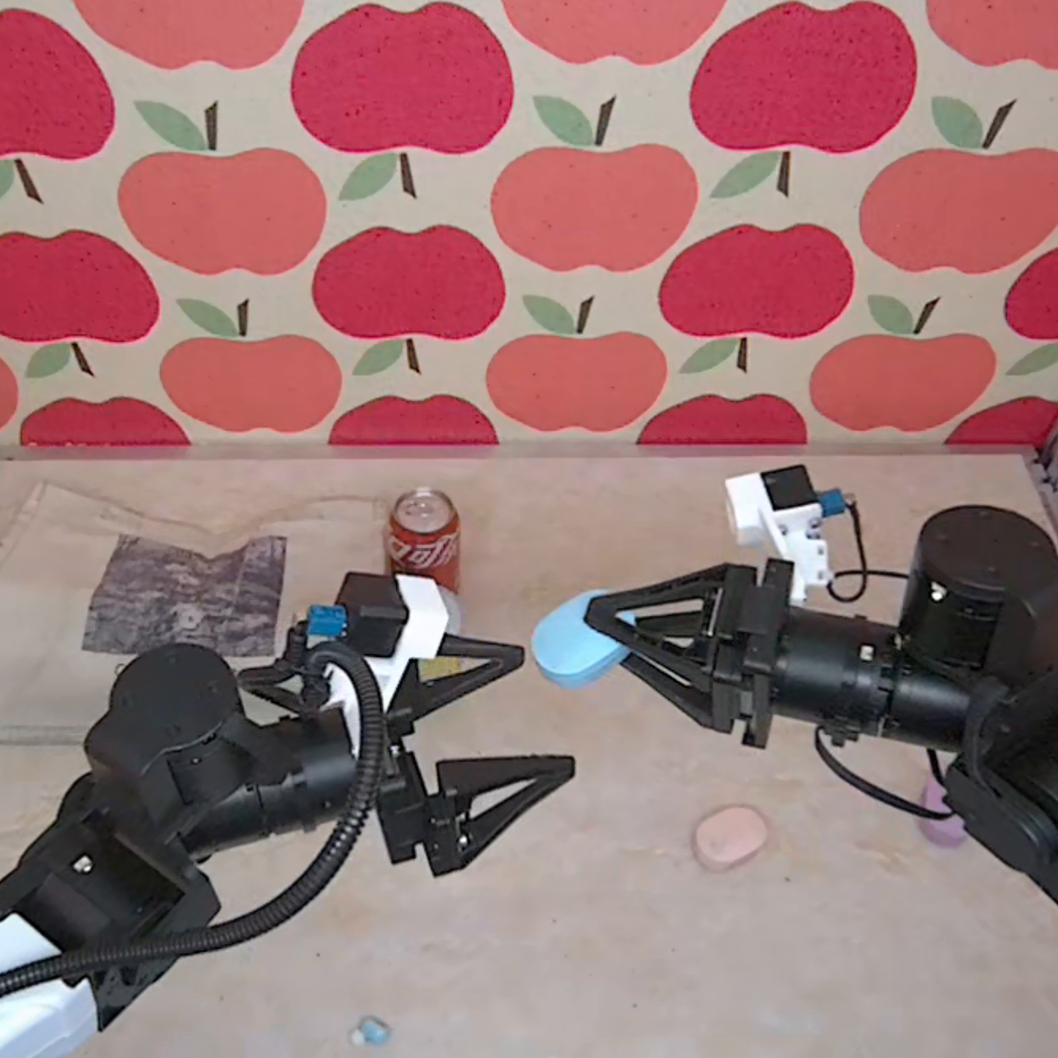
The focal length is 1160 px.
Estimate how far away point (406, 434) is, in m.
1.28
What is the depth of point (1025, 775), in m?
0.50
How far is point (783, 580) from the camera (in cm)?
57.1
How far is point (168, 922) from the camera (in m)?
0.54
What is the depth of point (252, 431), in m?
1.28
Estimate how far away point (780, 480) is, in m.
0.64
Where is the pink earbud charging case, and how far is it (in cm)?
(724, 838), 92.8 cm
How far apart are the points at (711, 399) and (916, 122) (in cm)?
33.6
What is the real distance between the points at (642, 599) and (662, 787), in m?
0.41
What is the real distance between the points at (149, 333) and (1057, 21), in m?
0.86
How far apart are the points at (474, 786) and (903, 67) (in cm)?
76.2
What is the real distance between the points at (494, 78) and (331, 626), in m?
0.63
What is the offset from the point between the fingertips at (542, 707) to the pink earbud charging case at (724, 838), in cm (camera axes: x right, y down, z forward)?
17.1, 14.3, 30.3
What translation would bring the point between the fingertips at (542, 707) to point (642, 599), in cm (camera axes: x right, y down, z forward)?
5.2, -5.8, -0.9
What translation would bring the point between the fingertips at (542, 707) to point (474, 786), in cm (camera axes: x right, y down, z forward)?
-3.8, 2.9, -6.8
